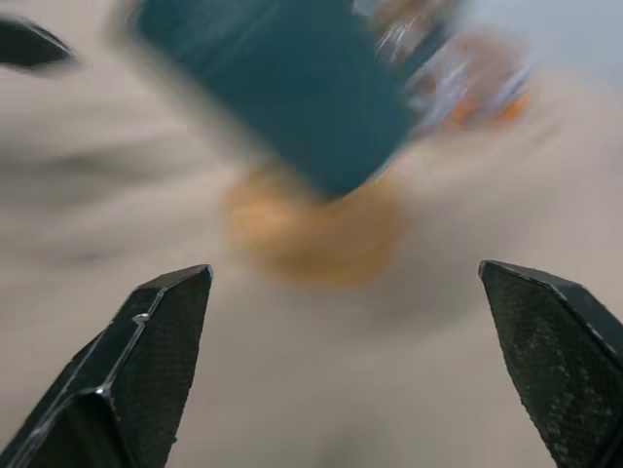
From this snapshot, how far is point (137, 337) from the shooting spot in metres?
0.063

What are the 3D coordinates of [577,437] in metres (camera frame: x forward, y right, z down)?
(0.065, 0.047, 0.035)

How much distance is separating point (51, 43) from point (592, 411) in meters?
0.266

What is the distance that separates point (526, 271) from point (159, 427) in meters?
0.081

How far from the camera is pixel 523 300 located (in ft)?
0.268

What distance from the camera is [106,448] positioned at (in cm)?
5.8

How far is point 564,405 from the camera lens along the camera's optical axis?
69 millimetres

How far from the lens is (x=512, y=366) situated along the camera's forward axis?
8.6 cm

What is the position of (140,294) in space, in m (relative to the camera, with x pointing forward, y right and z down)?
(0.073, -0.032, 0.012)

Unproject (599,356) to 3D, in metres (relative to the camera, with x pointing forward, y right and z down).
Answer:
(0.060, 0.047, 0.019)

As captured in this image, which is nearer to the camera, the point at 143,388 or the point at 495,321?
the point at 143,388

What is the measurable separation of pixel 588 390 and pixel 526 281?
2.4 centimetres

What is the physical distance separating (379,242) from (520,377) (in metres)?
0.172

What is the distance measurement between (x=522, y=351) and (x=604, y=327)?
22mm

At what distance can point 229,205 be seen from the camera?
0.871 ft

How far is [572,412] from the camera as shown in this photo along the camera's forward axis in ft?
0.217

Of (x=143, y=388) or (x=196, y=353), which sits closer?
(x=143, y=388)

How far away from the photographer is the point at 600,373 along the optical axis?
6.0 centimetres

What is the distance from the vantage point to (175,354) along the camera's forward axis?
7.6 centimetres

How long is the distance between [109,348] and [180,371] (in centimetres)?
2.1

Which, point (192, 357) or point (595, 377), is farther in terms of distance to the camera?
point (192, 357)
